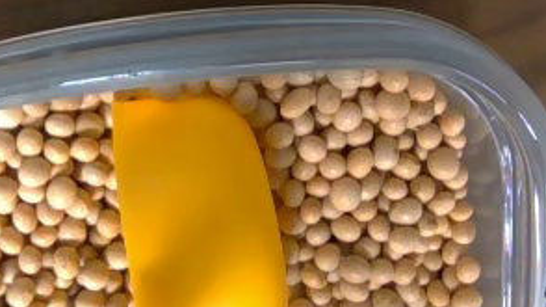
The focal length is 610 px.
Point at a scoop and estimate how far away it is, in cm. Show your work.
Position in the image: (195, 194)
Endpoints: (130, 275), (281, 255)
Apparent size = √((281 - 130)² + (275 - 255)²) = 152 px
Physical size ≈ 3.4 cm
Distance from the camera = focal length · physical size / apparent size = 610 · 3.4 / 152 = 13.6 cm
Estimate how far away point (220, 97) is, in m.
0.14
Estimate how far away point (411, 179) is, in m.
0.14
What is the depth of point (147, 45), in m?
0.12
